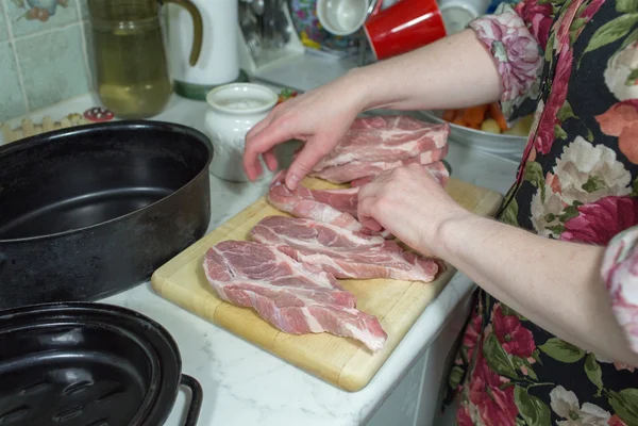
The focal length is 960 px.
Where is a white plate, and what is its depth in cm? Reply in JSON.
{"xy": [480, 136], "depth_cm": 144.4}
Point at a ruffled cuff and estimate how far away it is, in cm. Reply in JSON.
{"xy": [511, 55], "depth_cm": 122.1}
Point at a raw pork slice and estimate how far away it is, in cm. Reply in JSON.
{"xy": [342, 250], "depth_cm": 116.6}
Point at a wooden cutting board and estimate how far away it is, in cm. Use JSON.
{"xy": [317, 345], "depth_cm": 105.2}
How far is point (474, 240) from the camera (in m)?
0.99
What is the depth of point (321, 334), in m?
1.06
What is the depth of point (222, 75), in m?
1.56
